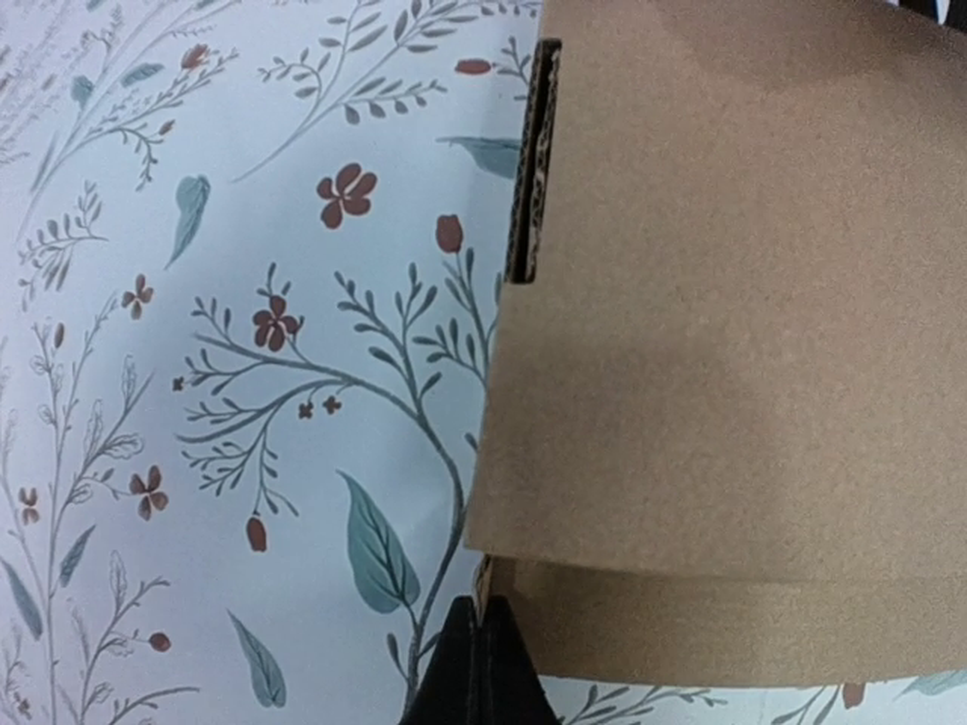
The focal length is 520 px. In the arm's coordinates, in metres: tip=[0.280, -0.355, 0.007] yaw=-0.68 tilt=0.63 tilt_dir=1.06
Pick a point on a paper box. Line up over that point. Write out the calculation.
Paper box: pixel (719, 490)
Where the gripper would land: (484, 612)
Error right in the picture ≈ 0.038 m
Error up in the picture ≈ 0.027 m
Picture right, in the arm's axes = (cos(yaw), sin(yaw)) = (cos(-0.68), sin(-0.68)) = (0.778, -0.629)
Picture up, in the arm's axes = (-sin(yaw), cos(yaw)) = (0.629, 0.778)
Move = error right · picture right + error up · picture up = 0.038 · (0.778, -0.629) + 0.027 · (0.629, 0.778) = (0.047, -0.003) m
New position = tip + move = (0.280, -0.355) + (0.047, -0.003) = (0.327, -0.358) m
Length of the move = √(0.047² + (-0.003)²) = 0.047 m
Already lined up (within 0.02 m)? 0.047 ≥ 0.02, so no
